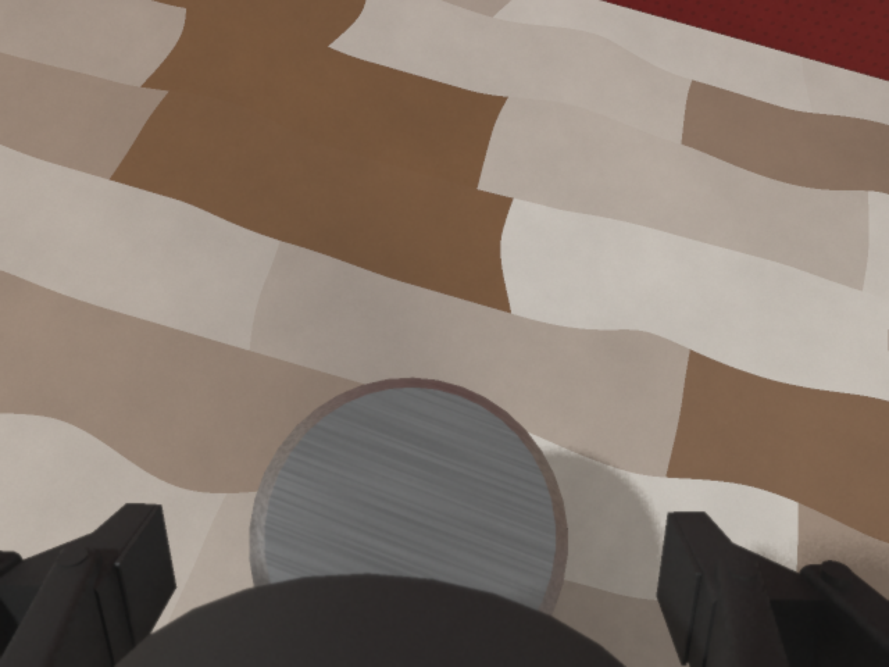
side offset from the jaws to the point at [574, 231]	right: 6 cm
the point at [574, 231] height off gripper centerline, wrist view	up: 2 cm
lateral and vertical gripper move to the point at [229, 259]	left: 9 cm, up: 1 cm
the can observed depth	16 cm
